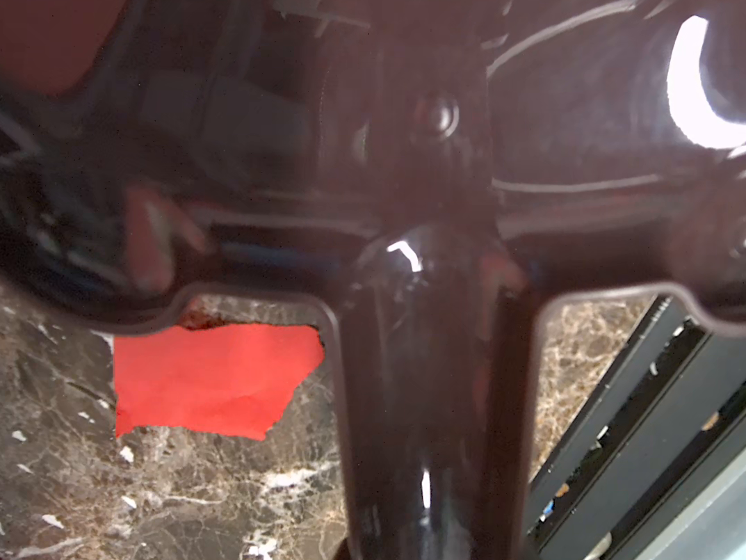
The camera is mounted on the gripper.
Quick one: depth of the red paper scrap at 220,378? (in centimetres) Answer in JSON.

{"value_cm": 14.0}

